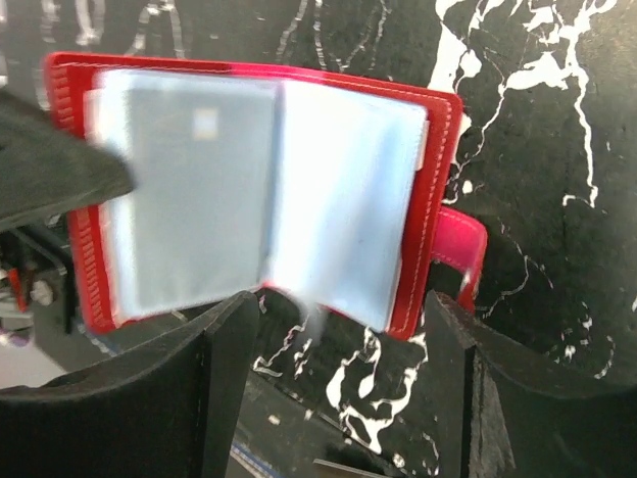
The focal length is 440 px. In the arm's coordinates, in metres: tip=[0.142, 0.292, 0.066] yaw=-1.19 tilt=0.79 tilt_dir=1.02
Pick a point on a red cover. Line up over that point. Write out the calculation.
Red cover: at (69, 66)
Going straight down, the gripper lands at: (386, 272)
Gap right in the picture: about -0.073 m
Gap up in the picture: about 0.074 m
Picture right, in the arm's axes = (cos(yaw), sin(yaw)) = (cos(-1.19), sin(-1.19)) = (0.372, -0.928)
Picture up, in the arm's axes = (-sin(yaw), cos(yaw)) = (0.928, 0.372)
Move = gap right * picture right + gap up * picture up = -0.073 * (0.372, -0.928) + 0.074 * (0.928, 0.372) = (0.042, 0.095) m
Target = tip + move = (0.142, 0.292) + (0.042, 0.095) = (0.184, 0.387) m
Length of the move = sqrt(0.042^2 + 0.095^2) = 0.104 m
Lined up before moving (within 0.02 m)? 0.104 >= 0.02, so no
